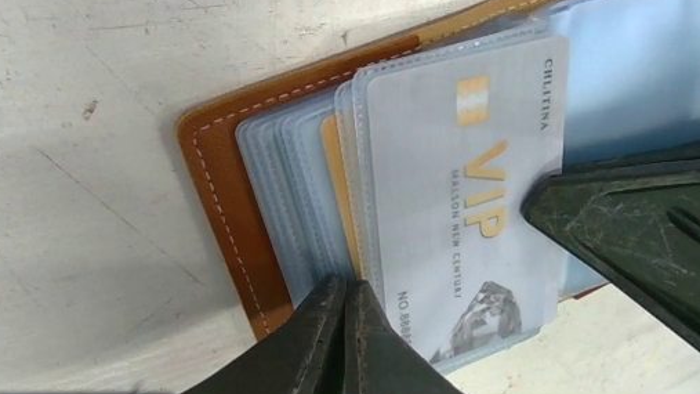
Input: If the image centre were the origin and the x-axis pointed left, would the card holder at (214,208)'s x value be negative or positive?
Output: positive
Input: Of right or left, which half of the picture lacks the part of the card holder at (214,208)?
Output: right
Input: Would cropping away the right half of this picture keep the light-blue card at (460,179) in view?
Output: no
Input: Would you need to subtract from the light-blue card at (460,179)'s x-coordinate to reach the centre's x?
Output: yes
